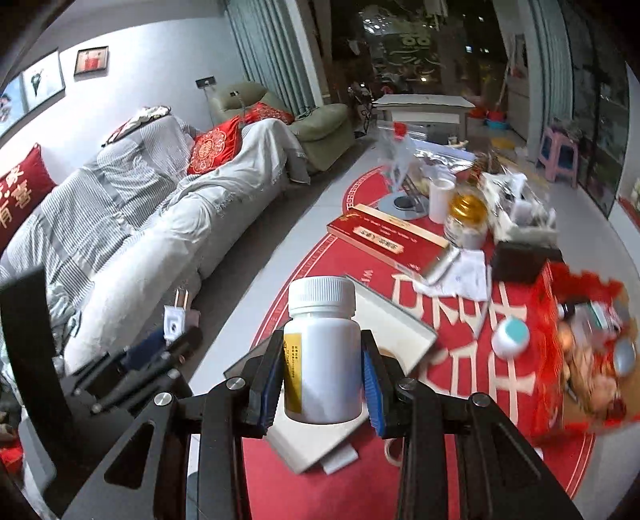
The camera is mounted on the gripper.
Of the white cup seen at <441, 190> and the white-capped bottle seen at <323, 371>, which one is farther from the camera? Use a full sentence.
Comparing the white-capped bottle seen at <323, 371> with the white cup seen at <441, 190>, the object at greater depth is the white cup.
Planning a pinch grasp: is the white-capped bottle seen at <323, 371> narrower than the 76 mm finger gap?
Yep
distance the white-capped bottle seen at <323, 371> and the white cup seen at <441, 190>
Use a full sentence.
The actual distance between the white-capped bottle seen at <323, 371> and the white cup seen at <441, 190> is close to 53.2 cm.
